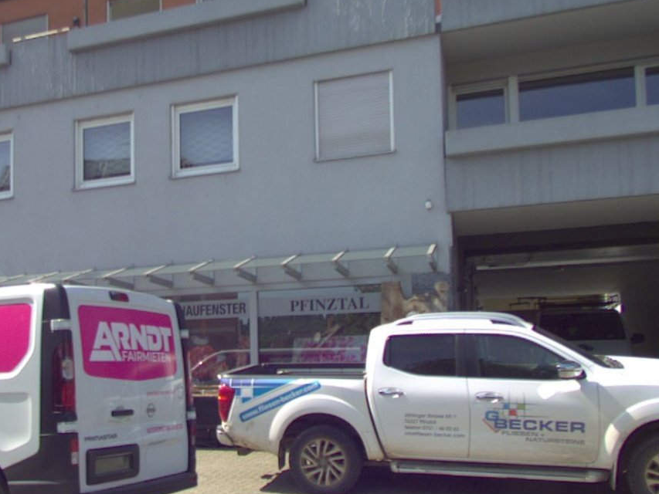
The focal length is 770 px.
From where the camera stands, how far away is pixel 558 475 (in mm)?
7594

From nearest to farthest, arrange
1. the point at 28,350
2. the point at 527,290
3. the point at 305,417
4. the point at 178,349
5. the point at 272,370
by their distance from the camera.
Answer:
the point at 178,349, the point at 28,350, the point at 272,370, the point at 305,417, the point at 527,290

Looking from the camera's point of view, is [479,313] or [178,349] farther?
[479,313]

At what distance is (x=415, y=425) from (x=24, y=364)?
417 cm

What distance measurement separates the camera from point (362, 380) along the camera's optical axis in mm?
8102

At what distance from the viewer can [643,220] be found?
44.0 ft

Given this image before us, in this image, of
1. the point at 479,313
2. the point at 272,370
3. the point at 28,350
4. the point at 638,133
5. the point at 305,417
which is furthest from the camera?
the point at 638,133

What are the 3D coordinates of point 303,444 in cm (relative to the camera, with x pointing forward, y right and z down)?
(603, -20, 151)

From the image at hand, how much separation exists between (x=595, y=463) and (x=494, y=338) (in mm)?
1393

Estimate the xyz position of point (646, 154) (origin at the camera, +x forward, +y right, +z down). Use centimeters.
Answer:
(1160, 407, -113)

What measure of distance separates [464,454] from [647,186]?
541 cm

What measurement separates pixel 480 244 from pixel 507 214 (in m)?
1.57

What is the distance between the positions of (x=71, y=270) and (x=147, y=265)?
149 cm

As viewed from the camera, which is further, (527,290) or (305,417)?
(527,290)

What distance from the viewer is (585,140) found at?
38.3 feet

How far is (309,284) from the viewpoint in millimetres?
12206

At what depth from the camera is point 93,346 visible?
4870 millimetres

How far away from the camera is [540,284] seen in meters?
21.1

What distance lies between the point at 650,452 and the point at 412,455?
207 centimetres

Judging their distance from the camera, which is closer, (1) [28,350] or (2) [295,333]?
(1) [28,350]

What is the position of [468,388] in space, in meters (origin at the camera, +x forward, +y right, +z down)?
(7.80, 1.30, 1.34)

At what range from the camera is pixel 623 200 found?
11846mm

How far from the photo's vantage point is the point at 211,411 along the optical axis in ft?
15.7
